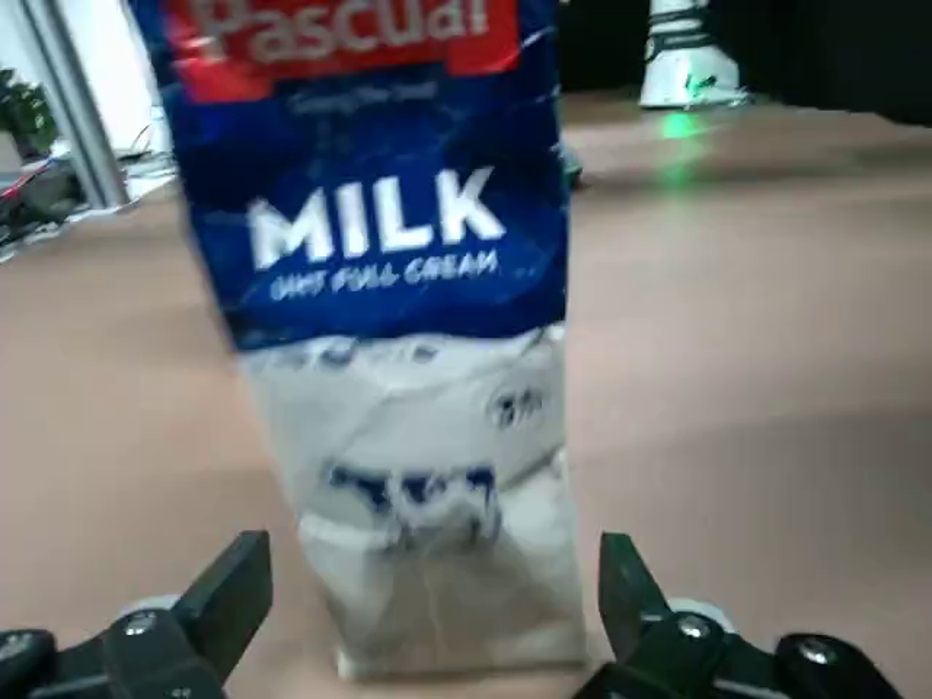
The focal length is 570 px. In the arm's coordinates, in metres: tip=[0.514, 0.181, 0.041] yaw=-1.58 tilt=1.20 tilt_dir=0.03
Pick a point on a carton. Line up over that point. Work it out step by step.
Carton: pixel (392, 335)
Going straight down, the gripper lands at: (438, 540)
Error right in the image ≈ -0.001 m
Error up in the image ≈ -0.002 m
Image right, in the arm's axes = (cos(yaw), sin(yaw)) = (cos(-1.58), sin(-1.58)) = (-0.009, -1.000)
Image up, in the arm's axes = (-sin(yaw), cos(yaw)) = (1.000, -0.009)
Move = error right × image right + error up × image up = -0.001 × (-0.009, -1.000) + (-0.002) × (1.000, -0.009) = (-0.002, 0.001) m
Target = tip + move = (0.514, 0.181) + (-0.002, 0.001) = (0.512, 0.182) m
Length of the move = √((-0.002)² + 0.001²) = 0.002 m
Lined up already (within 0.02 m)? 0.002 < 0.02, so yes
